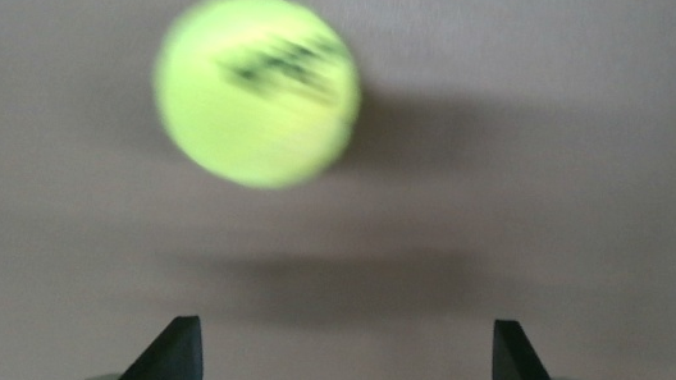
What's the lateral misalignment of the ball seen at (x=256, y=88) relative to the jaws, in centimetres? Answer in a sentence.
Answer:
I need to move sideways to line up with the ball seen at (x=256, y=88), and the move is 3 centimetres to the left.
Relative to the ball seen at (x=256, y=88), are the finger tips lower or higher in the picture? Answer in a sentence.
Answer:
The finger tips are lower in the picture.
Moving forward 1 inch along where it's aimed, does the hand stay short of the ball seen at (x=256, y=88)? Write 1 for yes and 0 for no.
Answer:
0
